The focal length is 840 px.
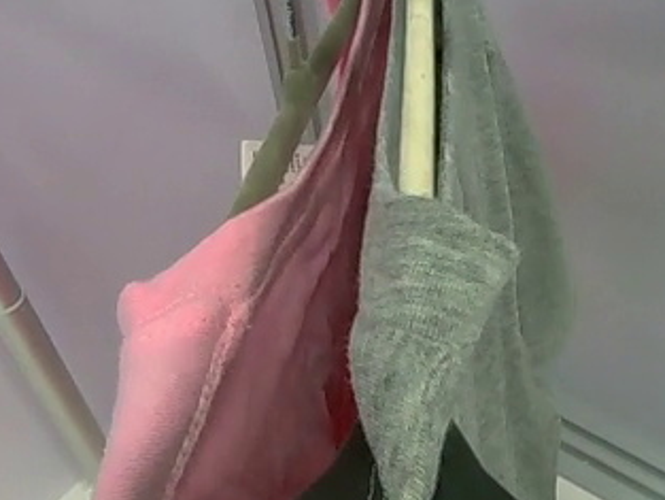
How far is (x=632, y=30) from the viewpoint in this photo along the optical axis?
467 millimetres

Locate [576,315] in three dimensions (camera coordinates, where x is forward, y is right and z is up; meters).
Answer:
(0.636, 0.191, -0.051)

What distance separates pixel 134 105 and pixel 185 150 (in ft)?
0.203

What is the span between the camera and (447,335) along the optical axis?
122 mm

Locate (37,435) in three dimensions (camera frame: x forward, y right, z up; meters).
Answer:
(0.637, -0.220, -0.139)

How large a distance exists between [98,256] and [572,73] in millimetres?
355

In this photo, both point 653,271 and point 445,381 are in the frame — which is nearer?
point 445,381

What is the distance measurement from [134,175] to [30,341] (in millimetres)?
167

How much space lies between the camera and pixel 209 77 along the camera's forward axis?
64.0 cm

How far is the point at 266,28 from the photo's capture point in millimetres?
646

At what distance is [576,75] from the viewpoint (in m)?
0.511

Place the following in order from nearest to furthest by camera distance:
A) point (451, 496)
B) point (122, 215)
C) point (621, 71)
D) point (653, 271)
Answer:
point (451, 496) → point (621, 71) → point (653, 271) → point (122, 215)

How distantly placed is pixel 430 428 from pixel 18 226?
504 mm

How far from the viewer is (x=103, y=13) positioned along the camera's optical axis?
1.803 ft

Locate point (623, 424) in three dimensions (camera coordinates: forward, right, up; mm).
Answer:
(671, 244, -146)

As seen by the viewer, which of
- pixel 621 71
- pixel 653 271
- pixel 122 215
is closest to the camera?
pixel 621 71

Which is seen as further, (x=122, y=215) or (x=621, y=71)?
(x=122, y=215)

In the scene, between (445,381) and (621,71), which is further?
(621,71)

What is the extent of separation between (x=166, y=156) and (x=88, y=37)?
11.4 cm

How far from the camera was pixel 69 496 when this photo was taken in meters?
0.672

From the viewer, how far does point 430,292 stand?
12.6 centimetres

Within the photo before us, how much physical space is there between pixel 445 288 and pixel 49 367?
437 mm

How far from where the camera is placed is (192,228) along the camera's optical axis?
688mm
